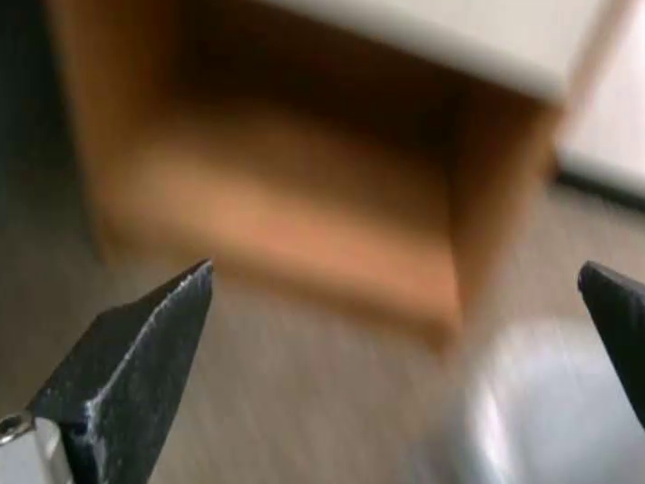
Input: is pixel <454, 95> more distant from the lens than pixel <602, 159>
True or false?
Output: False
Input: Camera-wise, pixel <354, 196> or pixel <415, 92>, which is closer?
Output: pixel <354, 196>
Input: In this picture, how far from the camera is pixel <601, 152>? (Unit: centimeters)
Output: 68.6
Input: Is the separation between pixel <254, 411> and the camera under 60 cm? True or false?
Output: True
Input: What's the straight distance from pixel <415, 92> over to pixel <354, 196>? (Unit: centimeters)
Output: 18.7
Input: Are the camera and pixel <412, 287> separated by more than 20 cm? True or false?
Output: True
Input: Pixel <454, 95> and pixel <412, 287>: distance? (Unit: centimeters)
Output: 25.2
